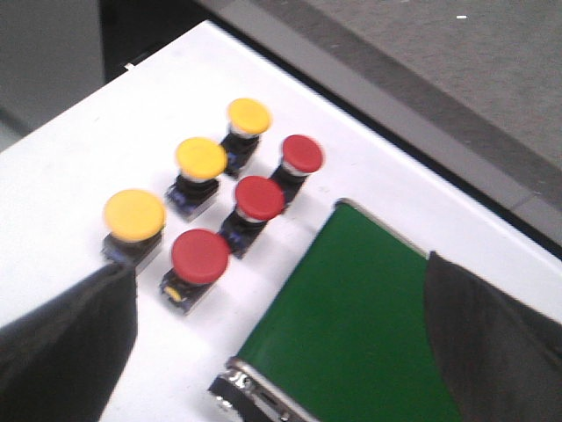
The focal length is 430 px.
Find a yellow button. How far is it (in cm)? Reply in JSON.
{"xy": [133, 213], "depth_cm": 28.3}
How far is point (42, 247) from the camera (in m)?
0.33
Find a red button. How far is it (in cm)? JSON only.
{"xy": [199, 251], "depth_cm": 28.3}
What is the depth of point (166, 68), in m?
0.46
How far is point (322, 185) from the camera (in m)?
0.44
